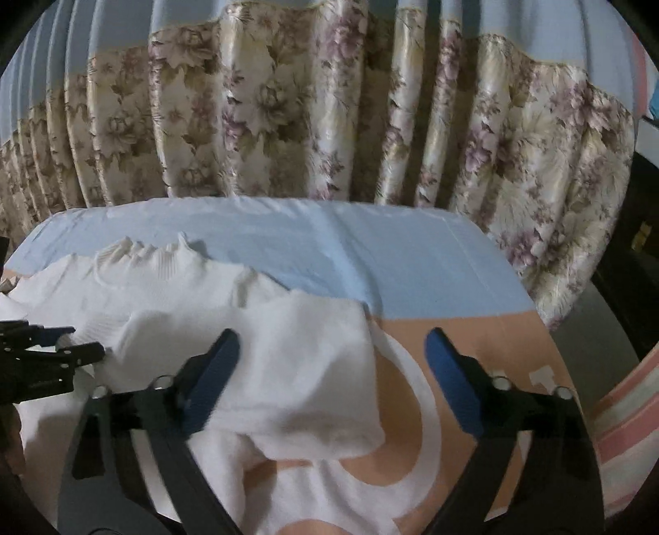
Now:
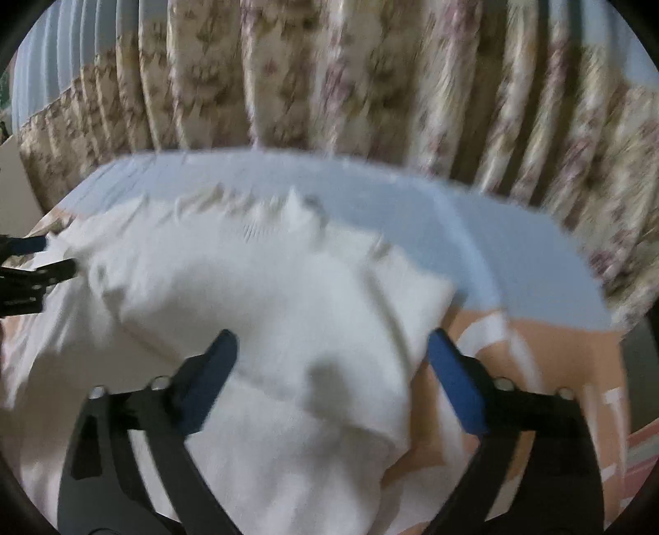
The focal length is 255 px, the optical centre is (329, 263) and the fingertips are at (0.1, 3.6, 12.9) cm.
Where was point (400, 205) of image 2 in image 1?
[281, 231]
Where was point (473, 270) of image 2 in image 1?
[345, 280]
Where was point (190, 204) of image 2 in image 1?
[106, 257]
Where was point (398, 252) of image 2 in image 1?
[263, 277]
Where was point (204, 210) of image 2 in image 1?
[116, 261]
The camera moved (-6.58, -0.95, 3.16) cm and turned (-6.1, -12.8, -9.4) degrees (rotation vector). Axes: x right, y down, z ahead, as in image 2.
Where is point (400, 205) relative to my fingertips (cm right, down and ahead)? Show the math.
Match in image 1: (281, 231)
Lens distortion: too large to triangulate
Depth ≈ 28.9 cm
Right of the camera ≈ 8.4 cm
Down from the camera ≈ -6.9 cm
Offset = (right, down, depth) - fingertips = (8.4, -6.9, 28.9) - (0.1, 3.6, 12.9) = (8.3, -10.5, 16.0) cm
Between the fingers? no
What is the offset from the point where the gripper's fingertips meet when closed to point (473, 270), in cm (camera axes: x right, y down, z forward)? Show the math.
Match in image 1: (345, 280)
Lens distortion: too large to triangulate
Depth ≈ 21.5 cm
Right of the camera ≈ 13.7 cm
Down from the camera ≈ 0.6 cm
Offset = (right, down, depth) - fingertips = (13.7, 0.6, 21.5) - (0.1, 3.6, 12.9) = (13.6, -3.0, 8.6) cm
Between the fingers? no
